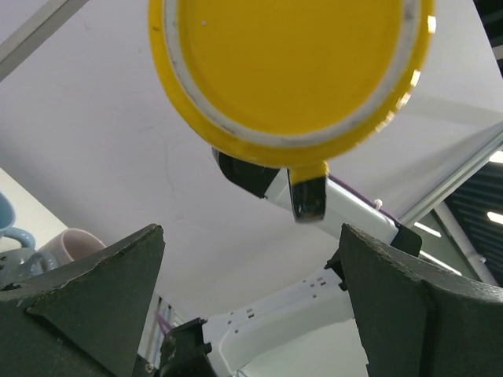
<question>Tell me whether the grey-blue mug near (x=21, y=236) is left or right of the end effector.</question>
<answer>left</answer>
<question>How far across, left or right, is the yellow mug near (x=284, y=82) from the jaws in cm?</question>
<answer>right: 0.9</answer>
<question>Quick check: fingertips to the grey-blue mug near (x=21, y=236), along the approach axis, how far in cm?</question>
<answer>10.8</answer>
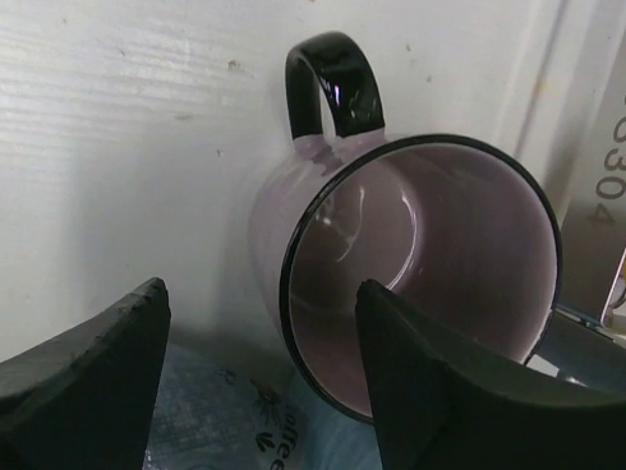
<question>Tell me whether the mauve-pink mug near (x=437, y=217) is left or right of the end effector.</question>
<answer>right</answer>
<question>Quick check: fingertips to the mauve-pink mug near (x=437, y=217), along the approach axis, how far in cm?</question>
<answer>5.4</answer>
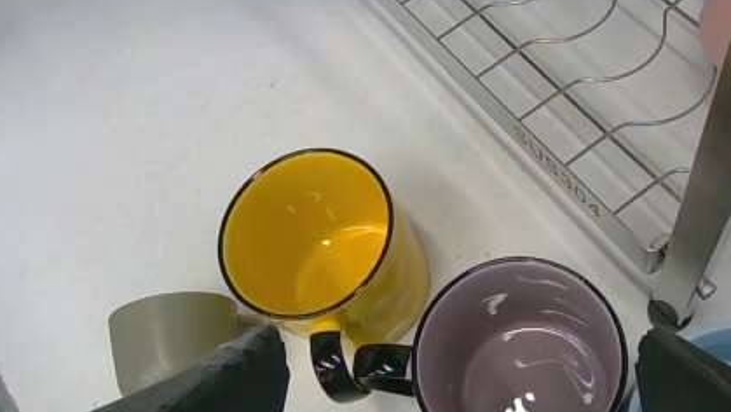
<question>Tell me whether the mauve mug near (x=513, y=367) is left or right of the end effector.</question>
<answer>right</answer>
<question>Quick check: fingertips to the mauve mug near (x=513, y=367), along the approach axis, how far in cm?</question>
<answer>10.1</answer>
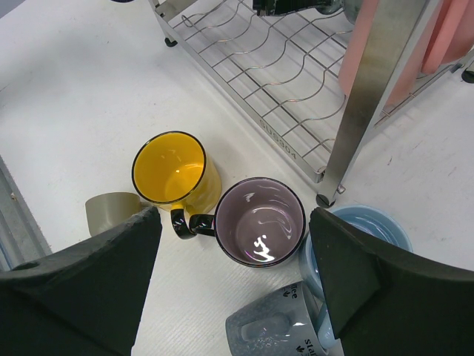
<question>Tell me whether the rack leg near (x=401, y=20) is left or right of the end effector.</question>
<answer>right</answer>
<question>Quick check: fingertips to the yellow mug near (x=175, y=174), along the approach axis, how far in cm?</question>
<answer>17.9</answer>
